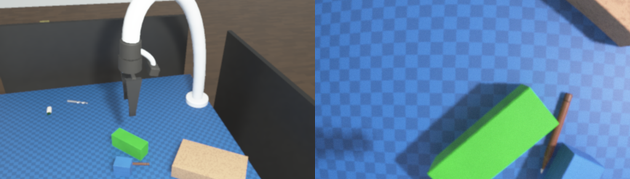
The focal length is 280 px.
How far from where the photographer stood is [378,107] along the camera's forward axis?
280 millimetres

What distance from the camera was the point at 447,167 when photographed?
0.755 ft

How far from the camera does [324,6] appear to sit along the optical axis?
274 mm

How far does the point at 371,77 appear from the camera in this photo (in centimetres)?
27.8

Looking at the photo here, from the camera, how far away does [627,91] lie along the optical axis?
0.268 metres

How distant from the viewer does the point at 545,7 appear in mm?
266

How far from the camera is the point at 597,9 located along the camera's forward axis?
229 mm

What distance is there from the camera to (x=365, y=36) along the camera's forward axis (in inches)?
10.82

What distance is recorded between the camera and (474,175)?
230 mm
